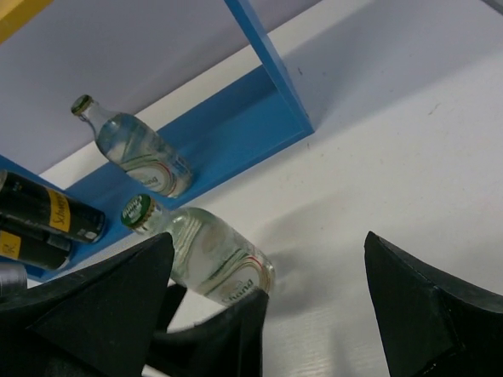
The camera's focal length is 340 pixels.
The gap between the jaw tips and the dark can at pixel [29, 203] is about 17 in.
The lateral shift required before the jaws line up with the green cap at pixel [137, 210] is 4 in left.
From the look of it, the green cap at pixel [137, 210] is 10 in from the camera.
